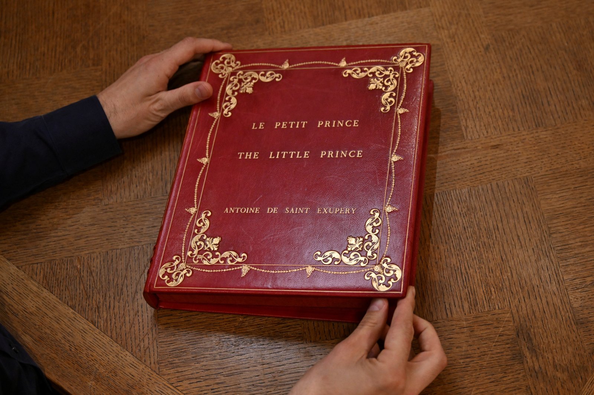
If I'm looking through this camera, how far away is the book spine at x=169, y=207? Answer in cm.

81.8cm

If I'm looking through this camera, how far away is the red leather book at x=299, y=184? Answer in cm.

79.4cm

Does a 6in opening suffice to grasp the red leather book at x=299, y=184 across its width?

no

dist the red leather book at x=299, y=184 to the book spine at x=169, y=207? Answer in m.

0.134m

